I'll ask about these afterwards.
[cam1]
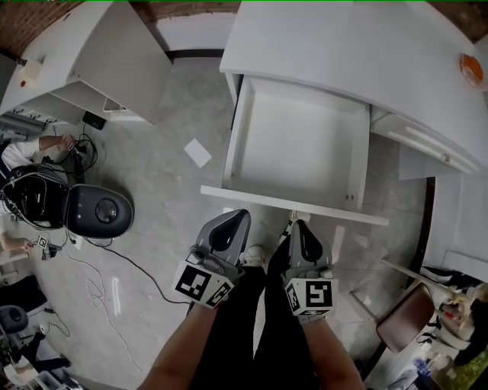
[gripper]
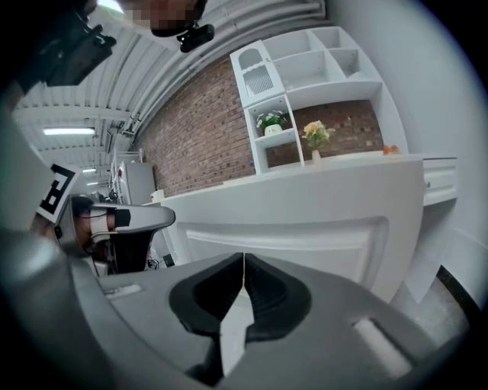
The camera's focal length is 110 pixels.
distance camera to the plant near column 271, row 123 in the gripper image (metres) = 0.67
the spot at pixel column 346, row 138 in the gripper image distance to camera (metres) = 0.68
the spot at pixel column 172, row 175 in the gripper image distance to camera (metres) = 1.63
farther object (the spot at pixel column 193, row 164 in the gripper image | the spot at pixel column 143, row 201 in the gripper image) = spot at pixel column 143, row 201 in the gripper image
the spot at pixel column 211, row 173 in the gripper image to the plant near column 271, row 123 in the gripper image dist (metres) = 0.85
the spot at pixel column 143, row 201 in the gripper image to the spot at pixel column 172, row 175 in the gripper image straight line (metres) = 0.74
